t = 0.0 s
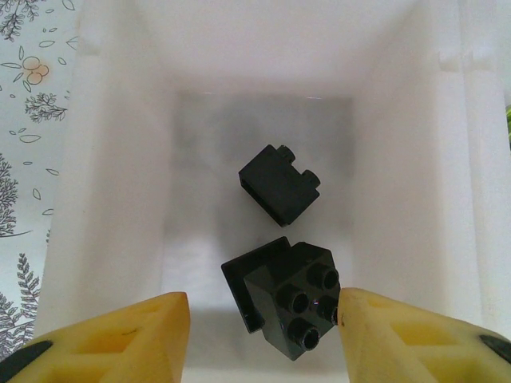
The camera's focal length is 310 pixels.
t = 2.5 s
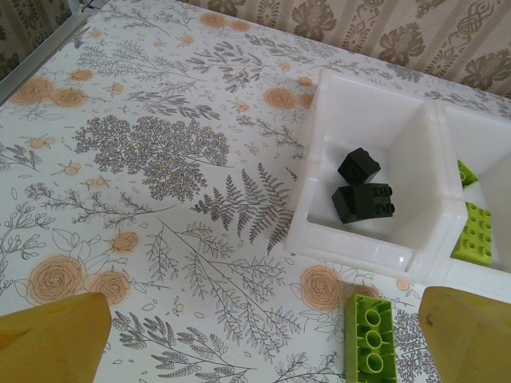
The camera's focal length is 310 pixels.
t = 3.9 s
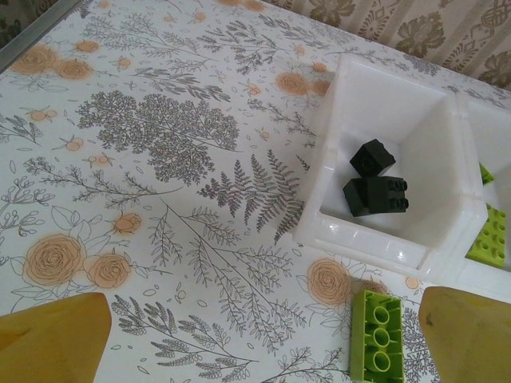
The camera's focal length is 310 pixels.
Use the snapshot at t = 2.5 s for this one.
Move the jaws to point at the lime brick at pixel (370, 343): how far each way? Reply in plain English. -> The planar move that aligns the end effector with the lime brick at pixel (370, 343) is 87 mm to the right and 142 mm down.
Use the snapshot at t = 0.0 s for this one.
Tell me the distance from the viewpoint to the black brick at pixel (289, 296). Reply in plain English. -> The black brick at pixel (289, 296) is at a depth of 111 mm.
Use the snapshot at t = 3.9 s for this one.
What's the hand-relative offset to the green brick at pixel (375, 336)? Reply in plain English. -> The TCP reaches the green brick at pixel (375, 336) after a tool-frame translation of 88 mm to the right, 131 mm down and 96 mm forward.
